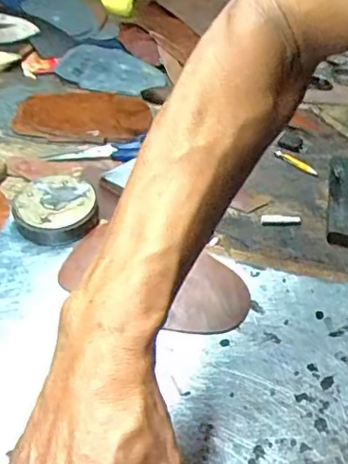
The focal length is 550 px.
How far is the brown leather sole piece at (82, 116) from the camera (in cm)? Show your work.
Endpoints: (14, 114), (152, 119)
Physical size: about 17.9 cm
Size in pixels = sqrt((152 - 14)^2 + (119 - 114)^2) = 138 px
Depth = focal length * physical size / size in pixels = 550 * 17.9 / 138 = 71.3 cm
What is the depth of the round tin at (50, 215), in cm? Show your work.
Endpoints: (11, 210), (98, 210)
Physical size: about 8.3 cm
Size in pixels = 98 - 11 = 87 px
Depth = focal length * physical size / size in pixels = 550 * 8.3 / 87 = 52.5 cm
